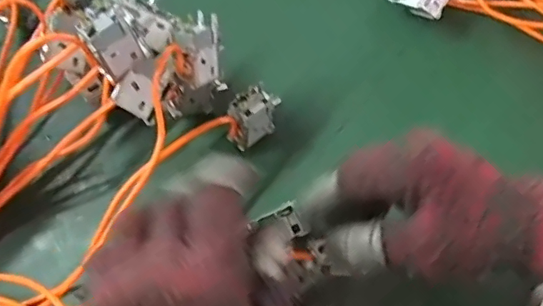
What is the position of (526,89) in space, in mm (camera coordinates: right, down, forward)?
(263, -65, 532)

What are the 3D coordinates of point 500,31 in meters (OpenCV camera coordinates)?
(0.229, -0.122, 0.515)

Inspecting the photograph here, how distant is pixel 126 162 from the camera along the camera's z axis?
1.572ft

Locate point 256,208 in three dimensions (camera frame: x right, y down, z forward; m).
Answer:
(-0.012, 0.046, 0.432)

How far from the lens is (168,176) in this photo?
437 mm

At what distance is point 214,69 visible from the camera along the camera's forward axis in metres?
0.430

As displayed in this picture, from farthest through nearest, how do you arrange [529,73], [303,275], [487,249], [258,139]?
1. [529,73]
2. [258,139]
3. [303,275]
4. [487,249]

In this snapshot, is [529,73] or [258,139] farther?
[529,73]

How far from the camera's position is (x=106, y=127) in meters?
0.489

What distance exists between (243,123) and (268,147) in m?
0.047

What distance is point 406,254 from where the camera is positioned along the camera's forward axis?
306 mm

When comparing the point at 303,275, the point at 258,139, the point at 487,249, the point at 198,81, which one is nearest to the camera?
the point at 487,249

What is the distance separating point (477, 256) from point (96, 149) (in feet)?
1.130

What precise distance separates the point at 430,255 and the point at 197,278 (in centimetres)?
14.5

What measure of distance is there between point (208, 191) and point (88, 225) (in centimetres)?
21.7

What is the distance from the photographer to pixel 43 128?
48.7cm

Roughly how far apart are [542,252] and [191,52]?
28.0 cm

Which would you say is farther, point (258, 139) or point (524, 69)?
point (524, 69)

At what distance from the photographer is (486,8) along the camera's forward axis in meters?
0.497

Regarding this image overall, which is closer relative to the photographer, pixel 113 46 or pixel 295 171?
pixel 113 46

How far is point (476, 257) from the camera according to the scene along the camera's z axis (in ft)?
0.986

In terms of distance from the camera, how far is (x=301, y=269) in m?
0.376

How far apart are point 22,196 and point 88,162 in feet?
0.216
